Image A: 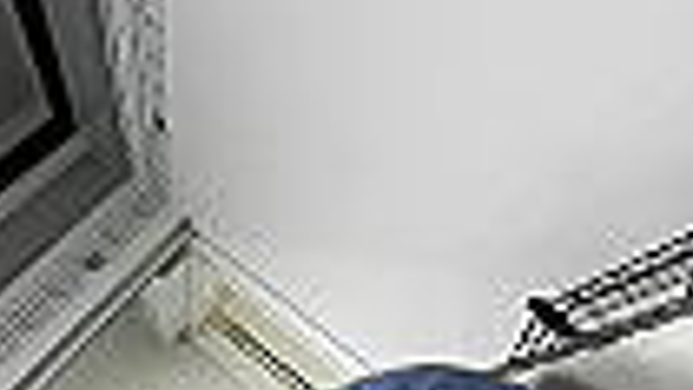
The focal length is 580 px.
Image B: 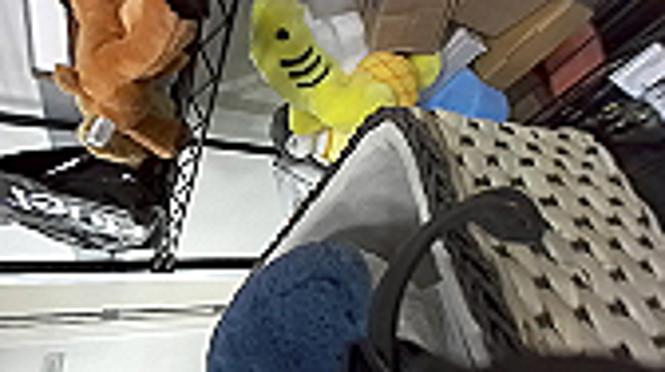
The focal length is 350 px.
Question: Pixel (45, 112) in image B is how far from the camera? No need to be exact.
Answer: 30 inches.

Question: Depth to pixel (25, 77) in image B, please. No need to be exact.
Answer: 27 inches.

